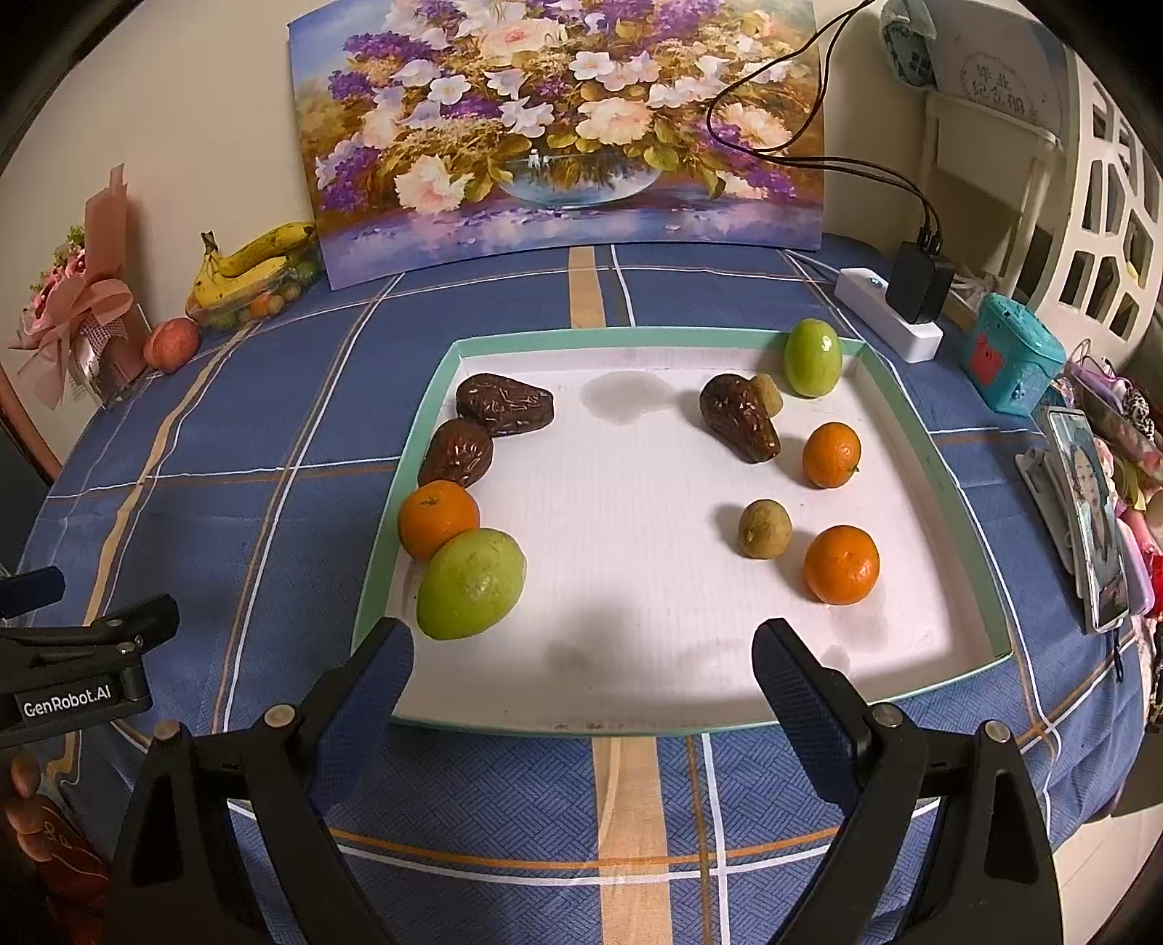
A person stands across from the camera looking straight at it. To that person, is the small tan fruit at (765, 526) on the left or right side of the flower painting?
Answer:
left
If the small tan fruit at (765, 526) is going to bump into the large green fruit at (474, 578) by moving sideways, it has to move which way in the picture, right or left?
Answer:
left
With two side-by-side cameras at this spot, which would have the smaller pixel offset between views: the large green fruit at (474, 578) or the flower painting?
Answer:
the flower painting
Suppose a radar at the camera lens pinged once. Would the echo off the small tan fruit at (765, 526) arrive before the echo off the flower painting?
Answer:
yes
